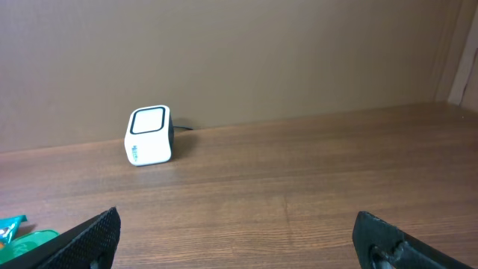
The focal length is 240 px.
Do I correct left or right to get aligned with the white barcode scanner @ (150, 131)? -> left
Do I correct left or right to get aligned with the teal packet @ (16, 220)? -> left
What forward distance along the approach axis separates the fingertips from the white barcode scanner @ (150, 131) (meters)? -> 0.378m
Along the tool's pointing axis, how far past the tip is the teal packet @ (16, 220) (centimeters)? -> 20.3cm
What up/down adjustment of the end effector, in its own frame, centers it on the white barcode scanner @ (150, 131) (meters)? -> down 0.131m
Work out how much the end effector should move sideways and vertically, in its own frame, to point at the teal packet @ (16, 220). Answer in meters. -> left 0.336m, then down 0.199m
